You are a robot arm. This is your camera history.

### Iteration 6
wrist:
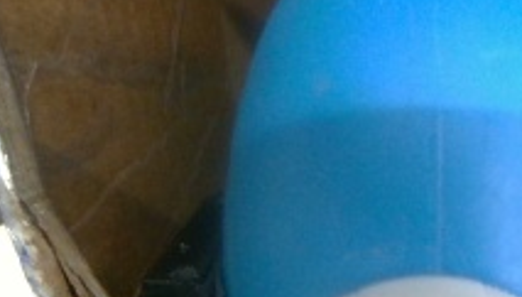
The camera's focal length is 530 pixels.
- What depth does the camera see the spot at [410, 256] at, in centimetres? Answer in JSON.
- {"estimate_cm": 6.4}
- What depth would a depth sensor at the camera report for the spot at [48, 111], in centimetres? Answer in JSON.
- {"estimate_cm": 7.3}

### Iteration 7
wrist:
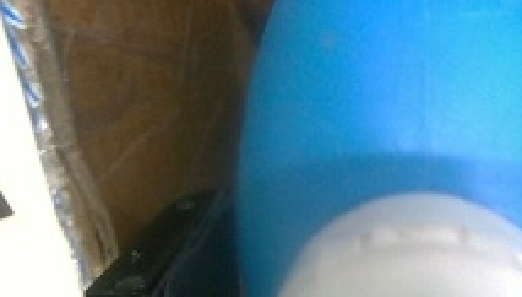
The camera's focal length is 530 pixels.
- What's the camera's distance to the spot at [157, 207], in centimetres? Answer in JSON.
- {"estimate_cm": 8.7}

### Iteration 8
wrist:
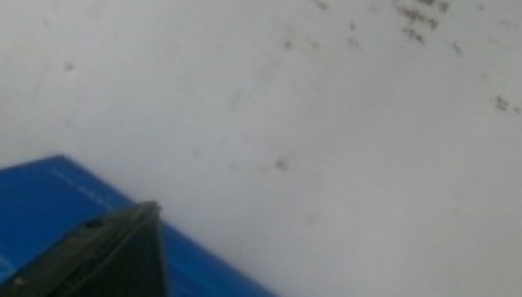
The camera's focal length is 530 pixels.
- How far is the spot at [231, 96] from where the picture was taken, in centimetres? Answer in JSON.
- {"estimate_cm": 35.6}

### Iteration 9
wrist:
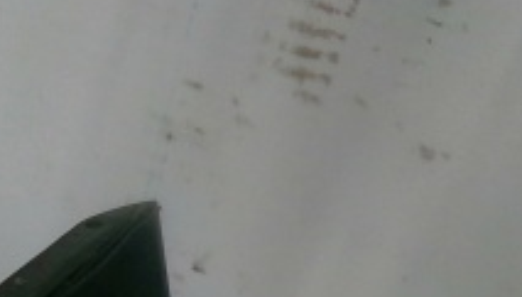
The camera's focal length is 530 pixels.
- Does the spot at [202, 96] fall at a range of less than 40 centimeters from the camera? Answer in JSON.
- {"estimate": true}
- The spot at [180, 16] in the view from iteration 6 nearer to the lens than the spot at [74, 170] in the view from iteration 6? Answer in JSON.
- {"estimate": false}
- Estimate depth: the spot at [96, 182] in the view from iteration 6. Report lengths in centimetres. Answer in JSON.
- {"estimate_cm": 8.1}
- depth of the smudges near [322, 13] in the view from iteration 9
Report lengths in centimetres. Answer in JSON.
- {"estimate_cm": 26.7}
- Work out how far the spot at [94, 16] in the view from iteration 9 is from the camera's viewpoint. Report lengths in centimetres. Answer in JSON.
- {"estimate_cm": 29.5}
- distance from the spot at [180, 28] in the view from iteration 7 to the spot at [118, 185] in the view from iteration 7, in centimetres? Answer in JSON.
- {"estimate_cm": 3.7}
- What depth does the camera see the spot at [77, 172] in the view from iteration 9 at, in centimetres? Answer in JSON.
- {"estimate_cm": 31.6}
